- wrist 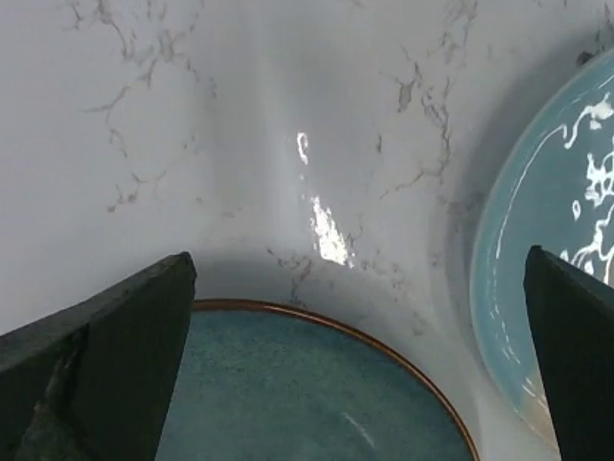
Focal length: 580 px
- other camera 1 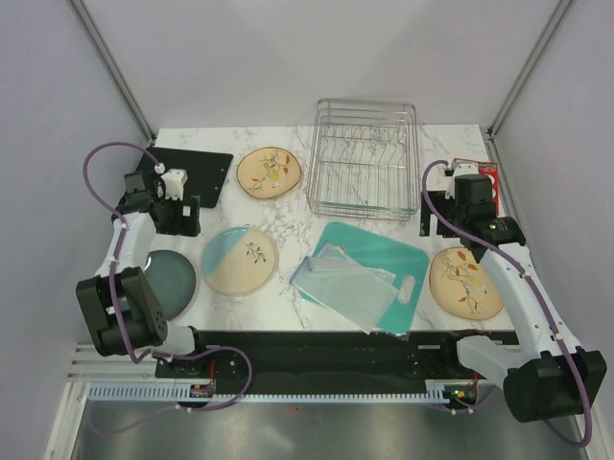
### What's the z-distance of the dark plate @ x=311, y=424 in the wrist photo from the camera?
10.3 in

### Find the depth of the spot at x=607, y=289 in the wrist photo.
4.3 in

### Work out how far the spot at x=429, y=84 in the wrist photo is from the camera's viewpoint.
8.6 in

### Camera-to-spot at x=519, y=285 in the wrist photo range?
9.5 in

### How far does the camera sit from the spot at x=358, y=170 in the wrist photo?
9.1 in

